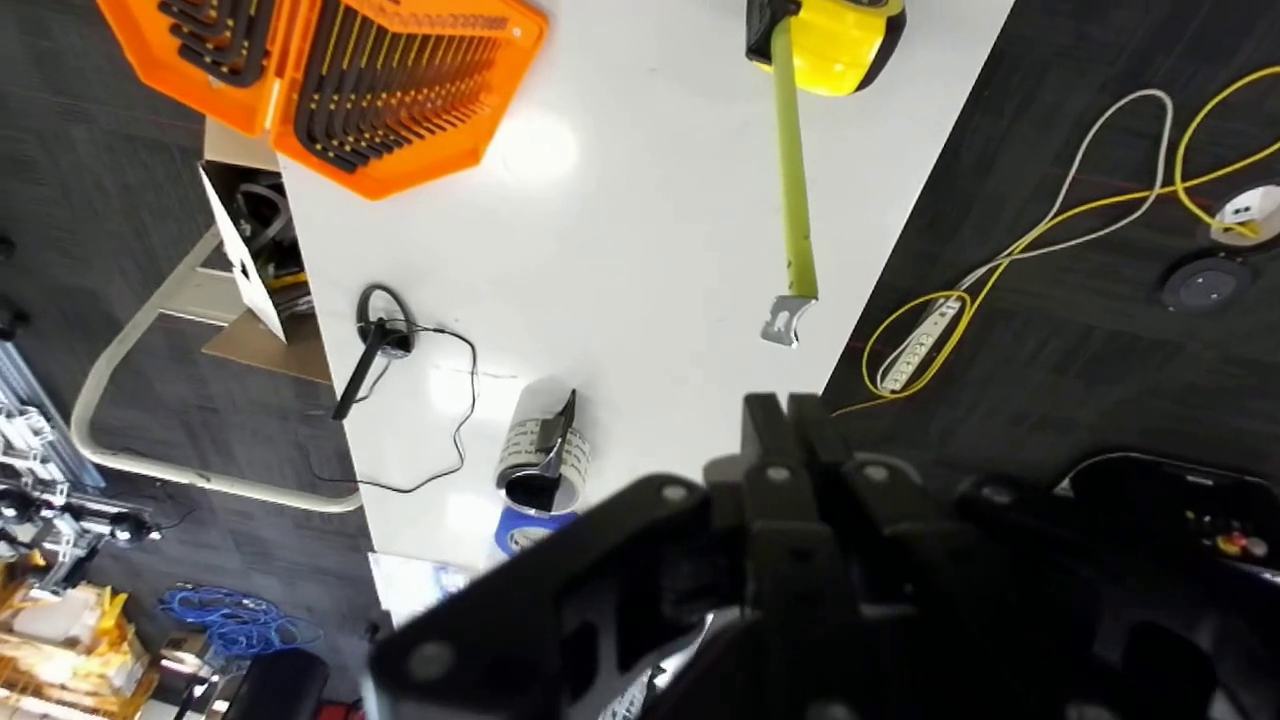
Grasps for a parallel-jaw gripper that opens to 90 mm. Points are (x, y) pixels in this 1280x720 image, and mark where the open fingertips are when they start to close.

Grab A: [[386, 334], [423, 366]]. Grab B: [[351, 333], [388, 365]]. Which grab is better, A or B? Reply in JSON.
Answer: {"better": "B", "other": "misses"}

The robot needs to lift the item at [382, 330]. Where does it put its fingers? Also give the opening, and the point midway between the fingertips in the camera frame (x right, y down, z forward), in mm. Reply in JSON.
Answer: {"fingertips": [[344, 332], [388, 369]], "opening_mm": 49, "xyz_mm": [-236, -8, 622]}

